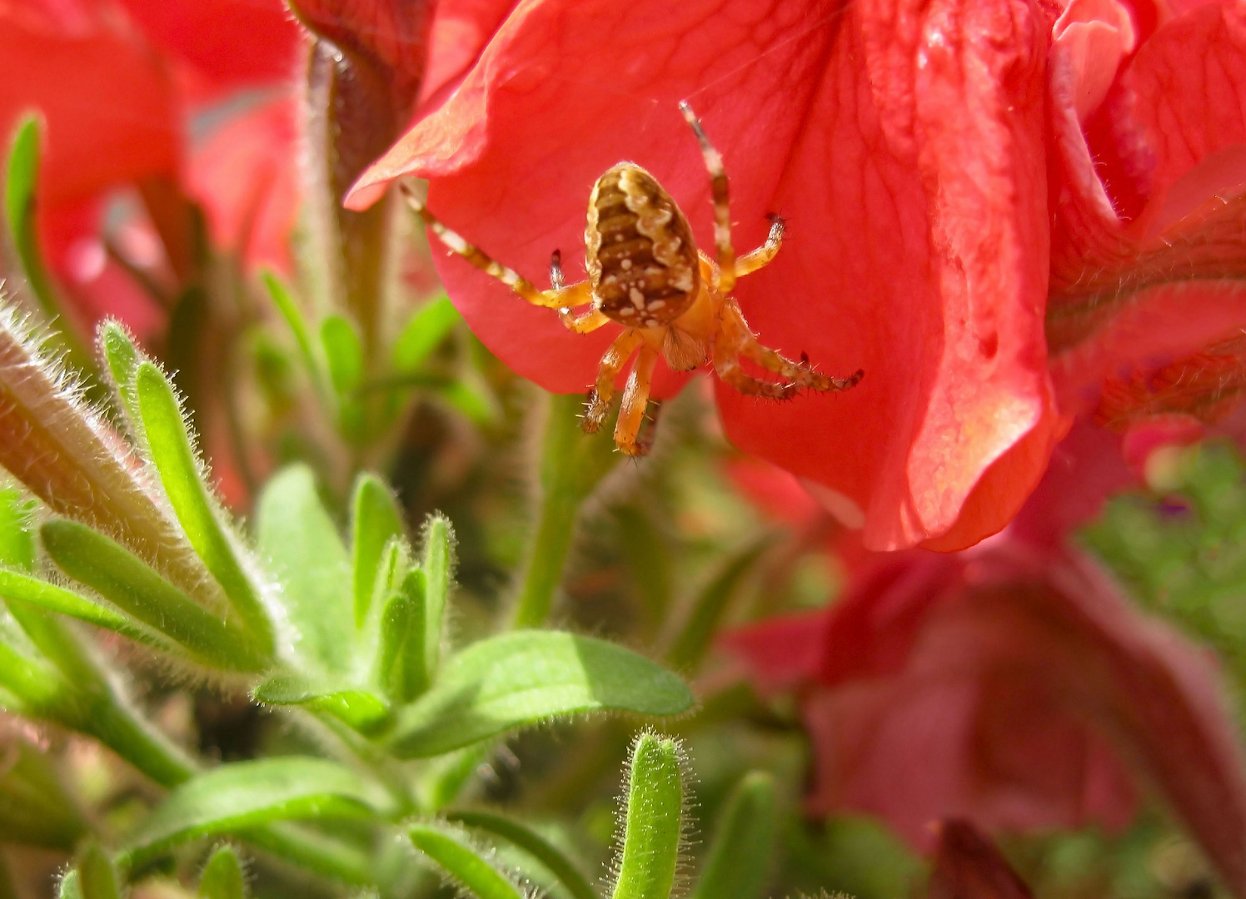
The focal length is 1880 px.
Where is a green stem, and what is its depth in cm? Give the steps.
Position in the image: (560, 504)
Opposite edges: (532, 625), (582, 399)
Apparent span = √((582 − 532)² + (625 − 399)²) = 231 px
Real span ≈ 1.1 cm
Distance = focal length × real span / apparent span = 1880 × 1.1 / 231 = 9.0 cm
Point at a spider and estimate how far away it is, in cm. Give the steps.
Position in the image: (657, 293)
Opposite edges: (402, 188), (836, 389)
Apparent span = √((836 − 402)² + (389 − 188)²) = 478 px
Real span ≈ 2.0 cm
Distance = focal length × real span / apparent span = 1880 × 2.0 / 478 = 7.9 cm
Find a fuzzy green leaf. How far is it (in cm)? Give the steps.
Position in the image: (532, 690)
Opposite edges: (400, 715), (675, 675)
Apparent span = √((675 − 400)² + (715 − 675)²) = 278 px
Real span ≈ 1.1 cm
Distance = focal length × real span / apparent span = 1880 × 1.1 / 278 = 7.4 cm
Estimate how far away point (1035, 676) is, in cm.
9.9
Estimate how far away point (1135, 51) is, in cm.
7.3
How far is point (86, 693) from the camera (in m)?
0.077
